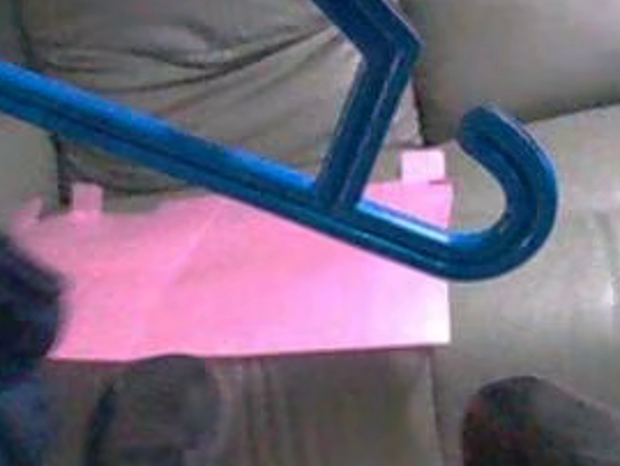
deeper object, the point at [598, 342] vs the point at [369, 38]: The point at [598, 342].
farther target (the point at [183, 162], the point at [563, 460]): The point at [183, 162].
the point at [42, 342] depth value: 26.9 cm.
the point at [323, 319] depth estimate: 82.7 cm.
